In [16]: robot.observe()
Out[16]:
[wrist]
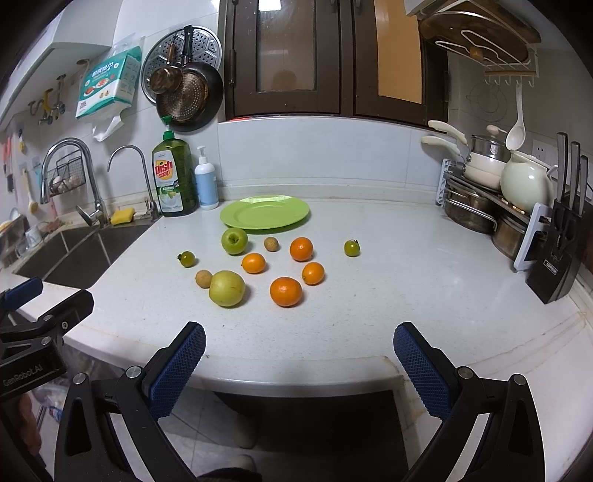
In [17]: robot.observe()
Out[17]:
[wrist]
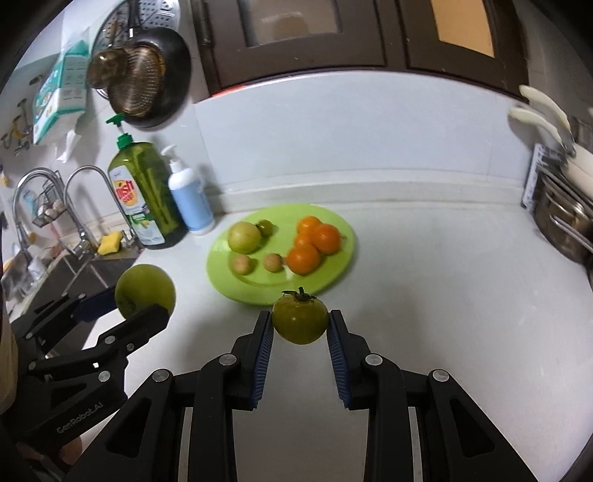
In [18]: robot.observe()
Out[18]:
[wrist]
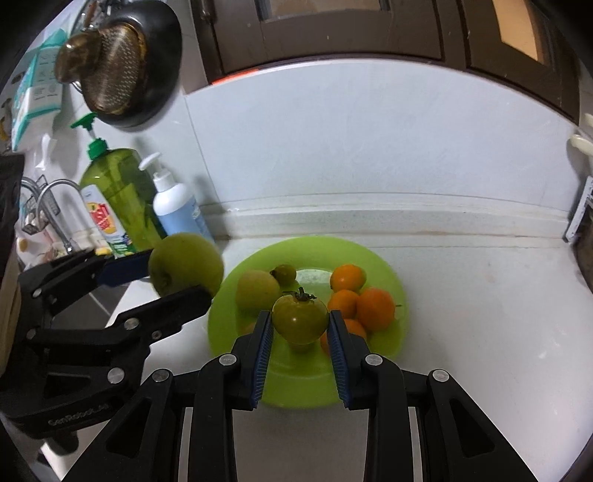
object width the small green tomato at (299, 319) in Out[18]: 3.0 centimeters
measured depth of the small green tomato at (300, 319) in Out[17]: 10.8 centimeters
